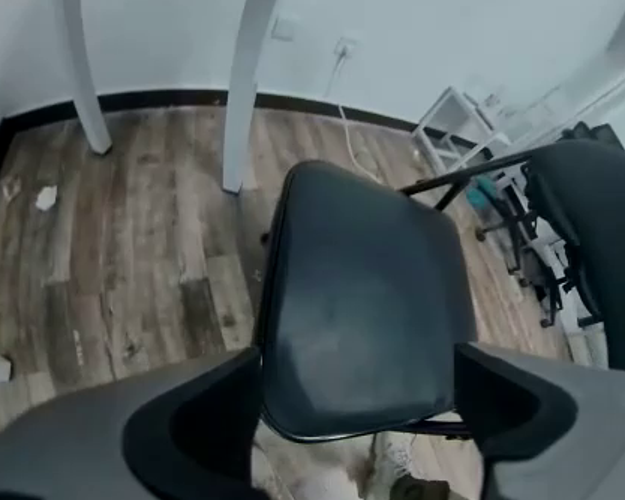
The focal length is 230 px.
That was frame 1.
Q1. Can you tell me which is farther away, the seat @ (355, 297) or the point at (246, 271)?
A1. The point at (246, 271)

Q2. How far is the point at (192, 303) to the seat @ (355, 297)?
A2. Approx. 0.477 metres

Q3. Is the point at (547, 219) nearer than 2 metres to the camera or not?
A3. Yes

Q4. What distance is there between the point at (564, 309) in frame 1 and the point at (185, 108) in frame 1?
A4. Approx. 3.088 metres

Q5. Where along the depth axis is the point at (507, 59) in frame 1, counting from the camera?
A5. Approx. 0.735 metres

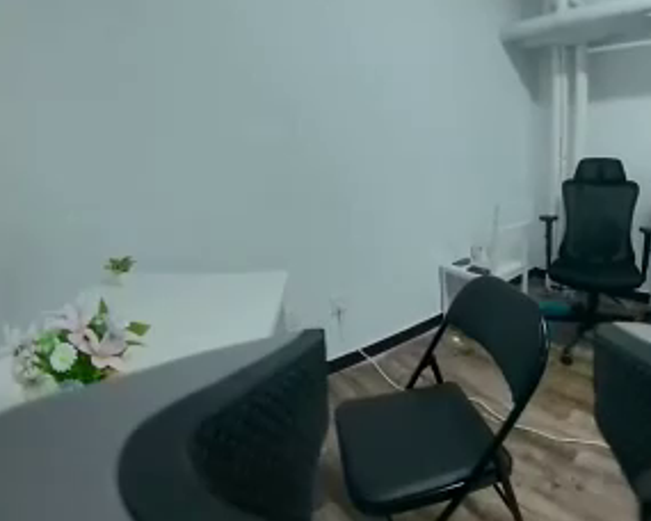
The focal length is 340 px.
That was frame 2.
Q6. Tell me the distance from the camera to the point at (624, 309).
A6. Approx. 1.769 metres

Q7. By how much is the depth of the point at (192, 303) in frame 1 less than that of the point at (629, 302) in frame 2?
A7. 1.314 metres

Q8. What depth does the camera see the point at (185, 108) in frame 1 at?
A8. Approx. 0.778 metres

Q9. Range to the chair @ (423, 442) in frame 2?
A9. Approx. 0.890 metres

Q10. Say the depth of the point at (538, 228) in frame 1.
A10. Approx. 1.448 metres

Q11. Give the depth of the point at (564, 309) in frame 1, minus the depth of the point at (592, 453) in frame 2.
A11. 0.231 metres

